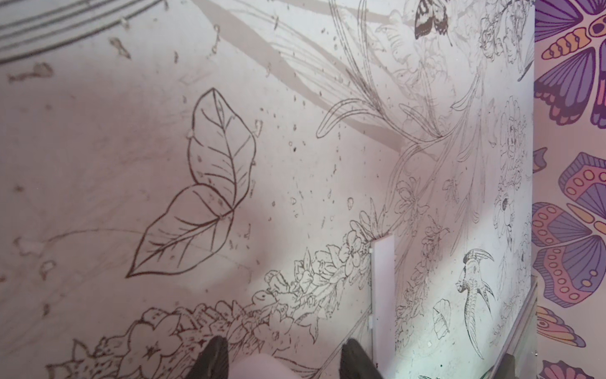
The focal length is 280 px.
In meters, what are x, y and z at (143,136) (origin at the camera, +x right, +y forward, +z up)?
(-0.051, 0.087, 0.016)

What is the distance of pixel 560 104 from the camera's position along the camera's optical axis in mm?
490

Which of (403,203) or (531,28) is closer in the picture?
(403,203)

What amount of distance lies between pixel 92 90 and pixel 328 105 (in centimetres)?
10.1

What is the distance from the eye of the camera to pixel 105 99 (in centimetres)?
8.0

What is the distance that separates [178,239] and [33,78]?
5.7 centimetres

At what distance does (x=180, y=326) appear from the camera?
0.097 m

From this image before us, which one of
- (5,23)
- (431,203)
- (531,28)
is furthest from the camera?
(531,28)

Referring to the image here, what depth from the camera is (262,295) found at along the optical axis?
0.122 metres

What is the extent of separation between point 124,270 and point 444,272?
0.257 meters

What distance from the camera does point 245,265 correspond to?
11.5cm

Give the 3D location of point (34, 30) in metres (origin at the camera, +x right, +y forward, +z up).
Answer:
(-0.069, 0.069, 0.038)

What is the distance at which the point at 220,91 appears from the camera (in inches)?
4.13

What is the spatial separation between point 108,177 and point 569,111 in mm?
642

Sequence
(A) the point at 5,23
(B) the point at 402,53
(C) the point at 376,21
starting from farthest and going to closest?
(B) the point at 402,53 > (C) the point at 376,21 > (A) the point at 5,23

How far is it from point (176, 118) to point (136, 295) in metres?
0.056

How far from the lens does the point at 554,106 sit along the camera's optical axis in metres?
0.495

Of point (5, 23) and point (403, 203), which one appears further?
point (403, 203)

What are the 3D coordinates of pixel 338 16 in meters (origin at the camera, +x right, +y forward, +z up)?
(0.018, 0.149, 0.084)

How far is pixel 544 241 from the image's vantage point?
0.547m

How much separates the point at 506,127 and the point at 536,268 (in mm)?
338

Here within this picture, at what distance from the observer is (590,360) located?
1.778 feet

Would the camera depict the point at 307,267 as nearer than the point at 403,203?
Yes
